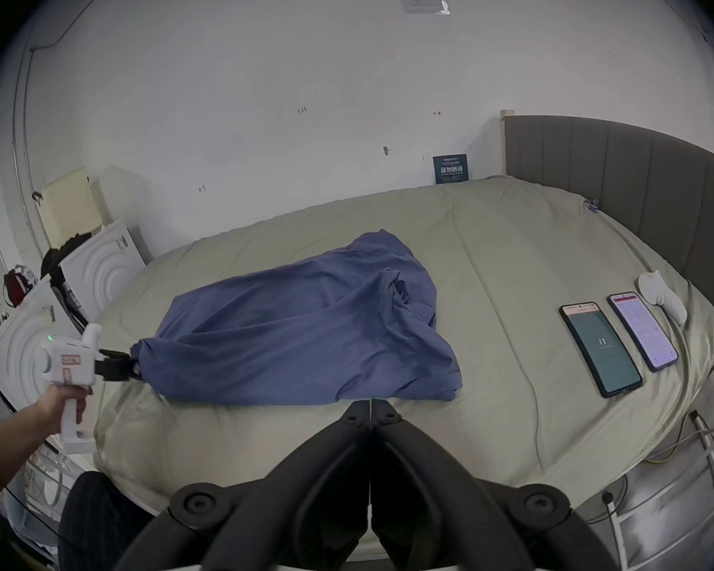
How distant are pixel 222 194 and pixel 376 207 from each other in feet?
2.87

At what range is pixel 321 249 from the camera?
24.45 inches

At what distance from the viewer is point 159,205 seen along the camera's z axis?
1.16m

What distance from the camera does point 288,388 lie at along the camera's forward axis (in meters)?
0.29

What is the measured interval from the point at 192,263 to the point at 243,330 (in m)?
0.68

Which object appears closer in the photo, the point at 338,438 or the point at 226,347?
the point at 338,438

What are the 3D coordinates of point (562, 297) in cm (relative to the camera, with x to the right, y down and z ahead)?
(33.2, 1.6, 31.0)

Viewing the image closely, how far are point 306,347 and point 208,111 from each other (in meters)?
1.32

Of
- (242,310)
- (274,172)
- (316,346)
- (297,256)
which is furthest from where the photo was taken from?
(274,172)

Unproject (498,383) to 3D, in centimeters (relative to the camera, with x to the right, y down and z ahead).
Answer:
(16.1, 11.2, 23.8)

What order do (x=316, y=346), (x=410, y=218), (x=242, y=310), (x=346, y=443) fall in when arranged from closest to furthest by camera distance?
1. (x=346, y=443)
2. (x=316, y=346)
3. (x=242, y=310)
4. (x=410, y=218)

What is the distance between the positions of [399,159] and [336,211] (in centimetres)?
45.1

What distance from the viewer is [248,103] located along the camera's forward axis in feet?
3.01

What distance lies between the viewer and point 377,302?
335mm

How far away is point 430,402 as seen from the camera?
24.4 cm

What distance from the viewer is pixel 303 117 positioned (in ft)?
3.19

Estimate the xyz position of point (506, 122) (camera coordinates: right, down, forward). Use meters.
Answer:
(0.678, -0.772, 0.853)

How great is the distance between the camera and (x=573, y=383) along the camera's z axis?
0.20 m

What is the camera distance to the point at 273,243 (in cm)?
76.2

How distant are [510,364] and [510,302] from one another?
0.392 ft

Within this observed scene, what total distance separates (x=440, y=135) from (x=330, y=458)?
1285 mm

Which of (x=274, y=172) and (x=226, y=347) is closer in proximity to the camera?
(x=226, y=347)

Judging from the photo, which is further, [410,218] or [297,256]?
[410,218]
